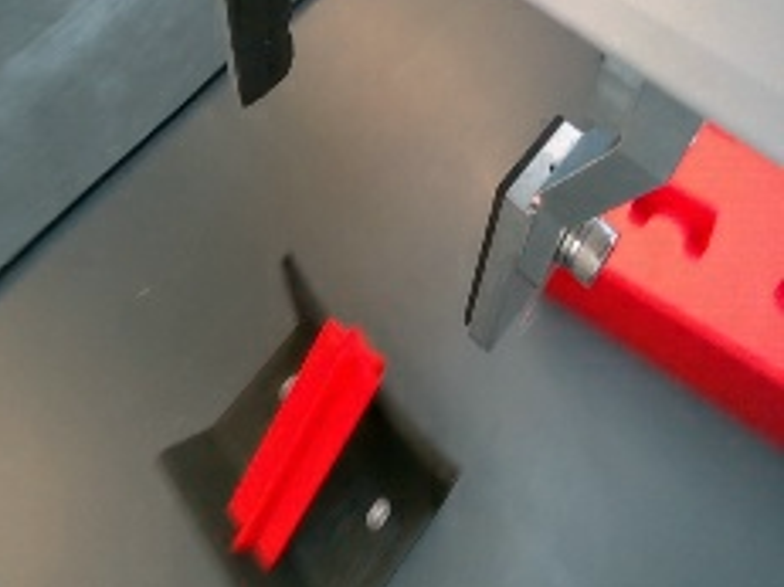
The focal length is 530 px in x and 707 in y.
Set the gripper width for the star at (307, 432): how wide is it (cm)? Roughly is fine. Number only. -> 4
